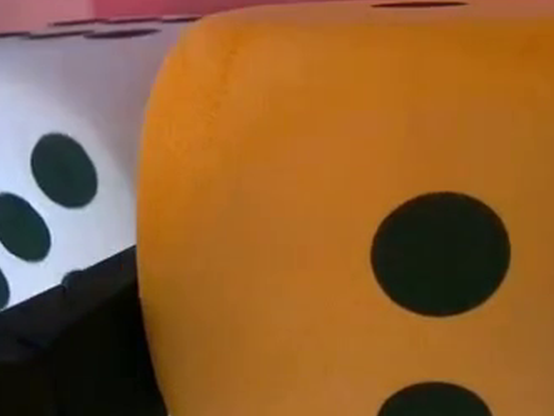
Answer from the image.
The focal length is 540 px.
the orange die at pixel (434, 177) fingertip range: 4.9 centimetres
